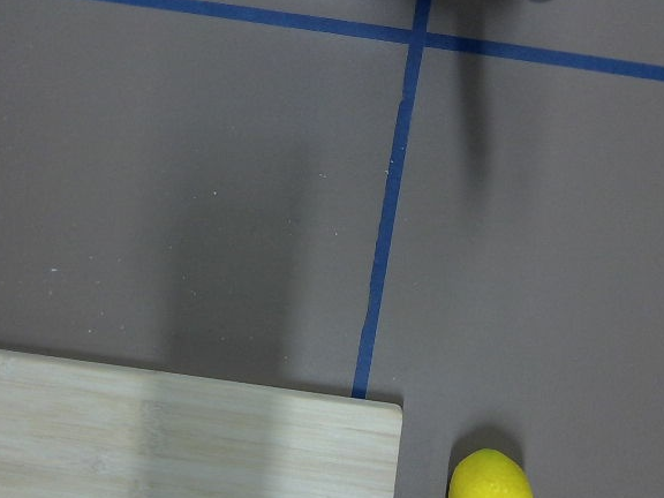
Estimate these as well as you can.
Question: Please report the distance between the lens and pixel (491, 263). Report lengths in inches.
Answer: about 14.5 inches

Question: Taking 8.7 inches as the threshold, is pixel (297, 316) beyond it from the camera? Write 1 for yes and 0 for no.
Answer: 1

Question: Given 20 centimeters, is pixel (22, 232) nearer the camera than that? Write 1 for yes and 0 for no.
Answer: 0

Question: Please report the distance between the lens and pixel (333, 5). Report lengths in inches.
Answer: about 14.8 inches

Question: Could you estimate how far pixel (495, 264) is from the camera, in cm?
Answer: about 36.8 centimeters

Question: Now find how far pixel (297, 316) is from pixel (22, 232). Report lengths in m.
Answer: about 0.210 meters

